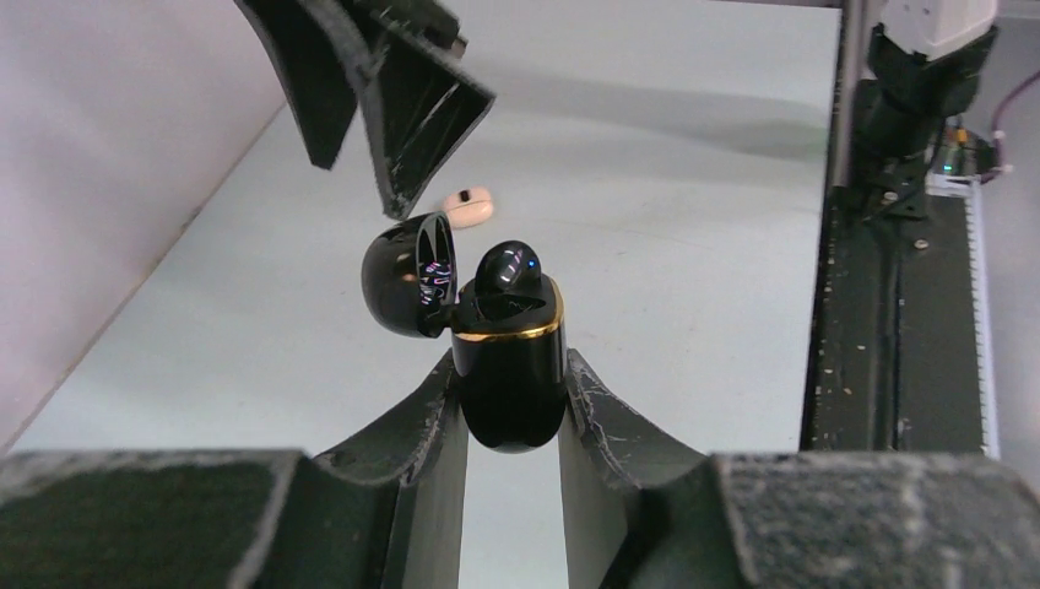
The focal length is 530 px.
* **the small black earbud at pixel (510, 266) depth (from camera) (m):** 0.104
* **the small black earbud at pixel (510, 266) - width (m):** 0.013
